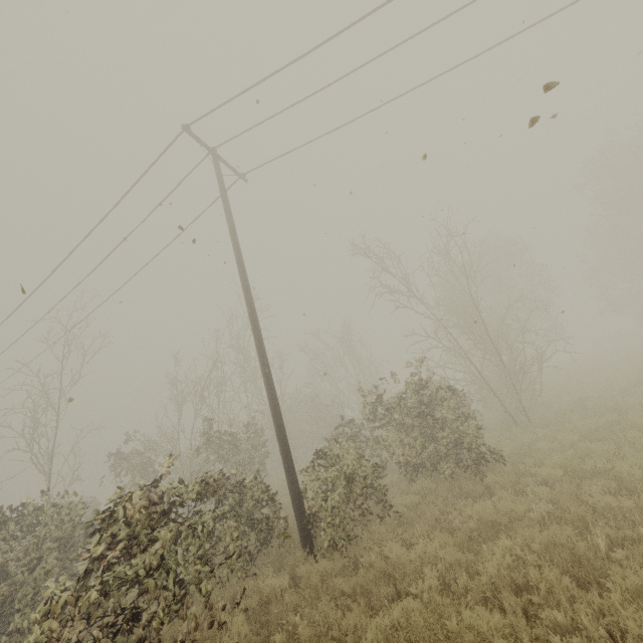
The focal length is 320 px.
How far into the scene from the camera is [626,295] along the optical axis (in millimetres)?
32125

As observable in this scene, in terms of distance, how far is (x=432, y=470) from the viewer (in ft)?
31.3

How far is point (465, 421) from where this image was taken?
9469mm

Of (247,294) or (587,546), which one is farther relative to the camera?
(247,294)

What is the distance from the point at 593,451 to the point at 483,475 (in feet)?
8.37

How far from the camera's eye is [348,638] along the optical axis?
13.6ft

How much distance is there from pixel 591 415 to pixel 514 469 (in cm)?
577

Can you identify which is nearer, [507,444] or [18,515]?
[18,515]

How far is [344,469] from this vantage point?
26.6ft

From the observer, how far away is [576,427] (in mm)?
10852

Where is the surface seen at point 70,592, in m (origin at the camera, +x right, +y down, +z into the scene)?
(-3.85, 4.16, 4.94)

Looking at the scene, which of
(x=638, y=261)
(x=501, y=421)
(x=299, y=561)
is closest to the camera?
(x=299, y=561)

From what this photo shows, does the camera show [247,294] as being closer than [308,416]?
Yes

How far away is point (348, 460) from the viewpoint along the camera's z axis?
8172mm

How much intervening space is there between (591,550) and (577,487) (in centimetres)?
286

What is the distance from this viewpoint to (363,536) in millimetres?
7363

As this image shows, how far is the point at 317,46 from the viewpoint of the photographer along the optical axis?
26.1 ft

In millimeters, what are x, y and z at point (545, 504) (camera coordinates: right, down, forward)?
(4362, 3578, 6273)

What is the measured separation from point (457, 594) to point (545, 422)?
1060 centimetres

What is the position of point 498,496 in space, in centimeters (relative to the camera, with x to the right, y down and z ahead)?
(405, 401, 735)

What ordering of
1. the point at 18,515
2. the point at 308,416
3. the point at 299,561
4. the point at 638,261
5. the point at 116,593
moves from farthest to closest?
1. the point at 638,261
2. the point at 308,416
3. the point at 18,515
4. the point at 299,561
5. the point at 116,593

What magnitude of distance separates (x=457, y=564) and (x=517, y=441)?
21.0ft
